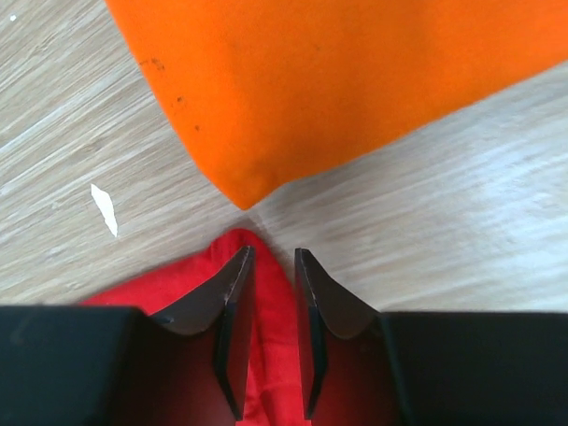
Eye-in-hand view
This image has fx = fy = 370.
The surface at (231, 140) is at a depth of 12.9cm.
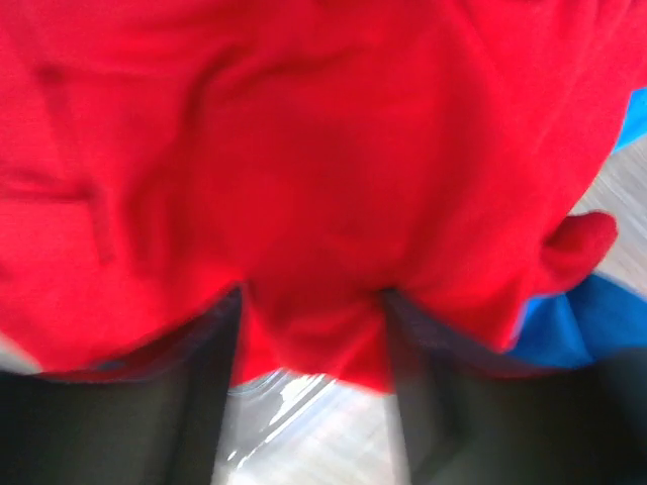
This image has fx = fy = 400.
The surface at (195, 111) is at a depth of 13.1cm.
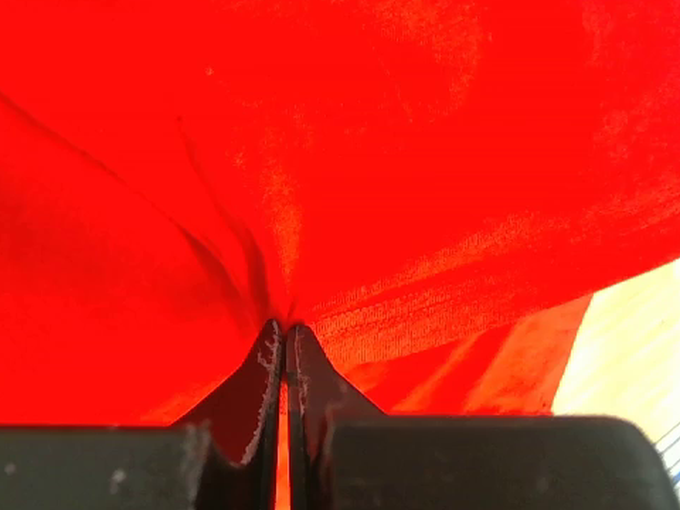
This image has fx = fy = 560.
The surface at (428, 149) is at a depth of 16.5cm.
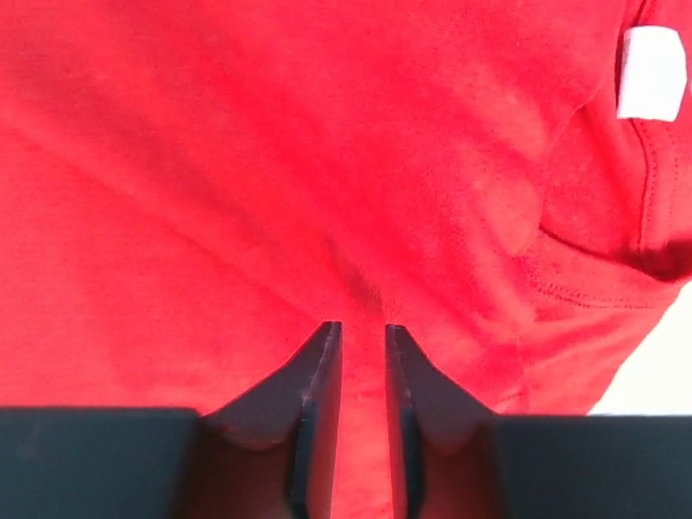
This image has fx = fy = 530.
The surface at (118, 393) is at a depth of 18.0cm.
